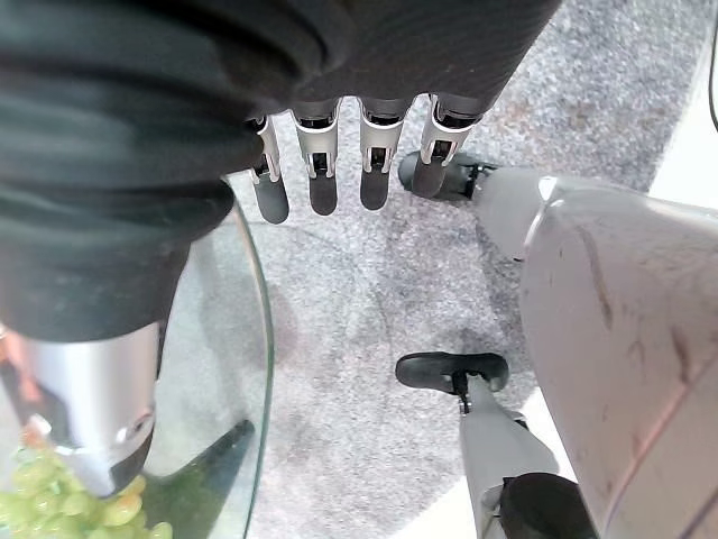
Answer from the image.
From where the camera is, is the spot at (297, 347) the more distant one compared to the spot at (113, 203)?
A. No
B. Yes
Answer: B. Yes
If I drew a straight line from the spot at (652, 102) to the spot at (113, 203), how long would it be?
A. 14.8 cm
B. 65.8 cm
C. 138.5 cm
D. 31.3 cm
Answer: B. 65.8 cm
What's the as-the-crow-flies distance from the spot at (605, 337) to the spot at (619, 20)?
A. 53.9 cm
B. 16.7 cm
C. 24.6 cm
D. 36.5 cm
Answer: A. 53.9 cm
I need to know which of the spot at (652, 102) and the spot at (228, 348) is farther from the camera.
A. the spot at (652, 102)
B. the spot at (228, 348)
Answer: A. the spot at (652, 102)
